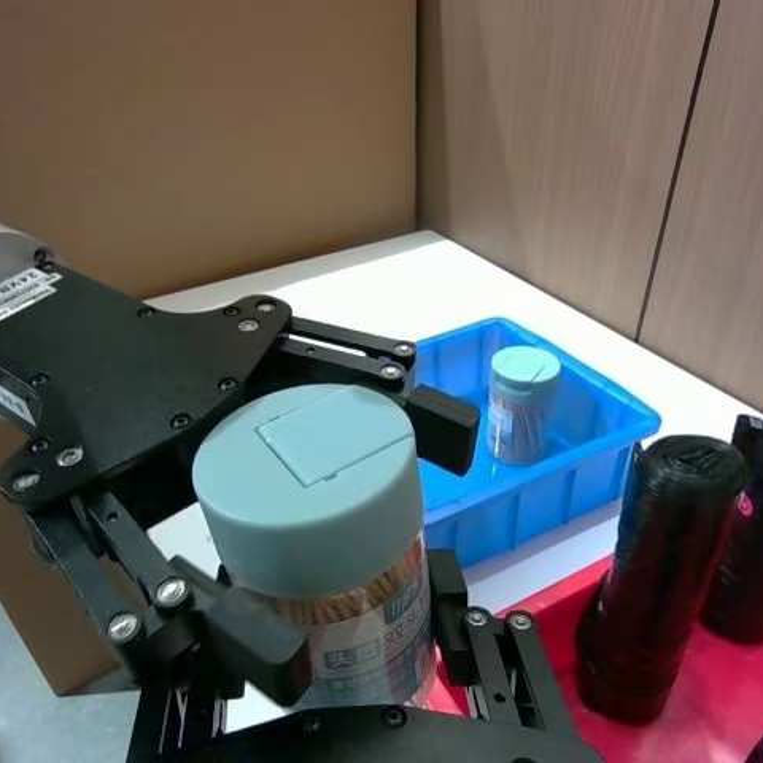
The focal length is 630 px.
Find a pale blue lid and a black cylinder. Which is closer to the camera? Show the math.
Pale blue lid: pixel (307, 476), depth ~ 12.5 cm
Black cylinder: pixel (685, 484), depth ~ 24.2 cm
Comparison: 12.5 < 24.2
Answer: pale blue lid
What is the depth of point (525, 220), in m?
0.71
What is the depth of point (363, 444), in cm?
13.0
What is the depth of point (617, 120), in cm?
56.3
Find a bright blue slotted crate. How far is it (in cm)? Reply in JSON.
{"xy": [484, 512], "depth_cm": 38.4}
